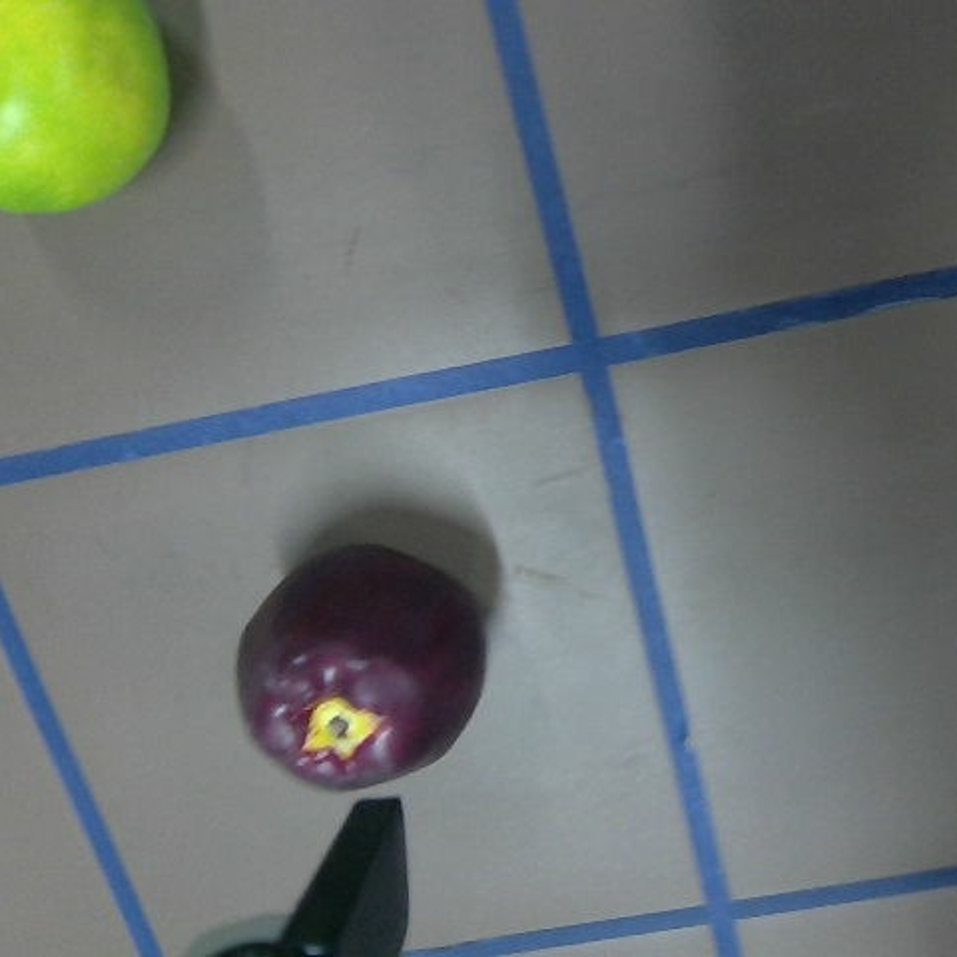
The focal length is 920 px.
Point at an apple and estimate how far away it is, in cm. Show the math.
Pixel: (361, 648)
Edge pixels: (305, 777), (415, 558)
Size in the image = √((415 − 305)² + (777 − 558)²) = 245 px
Physical size ≈ 7.6 cm
Depth = focal length × physical size / size in the image = 920 × 7.6 / 245 = 28.5 cm
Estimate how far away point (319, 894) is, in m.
0.117
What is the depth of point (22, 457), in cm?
33.0
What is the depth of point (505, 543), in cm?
33.7
